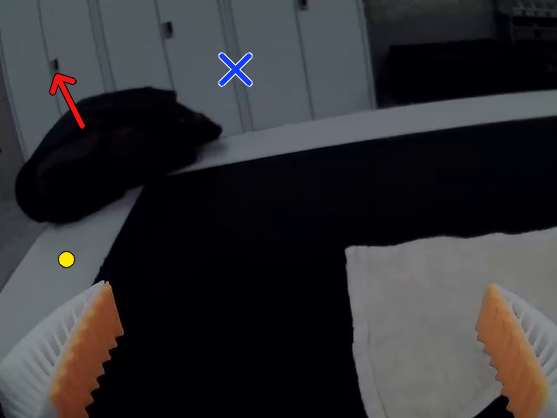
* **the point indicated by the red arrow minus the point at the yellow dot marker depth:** 2.6m
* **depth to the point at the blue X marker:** 3.4m
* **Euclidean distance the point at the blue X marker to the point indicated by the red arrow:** 1.5m
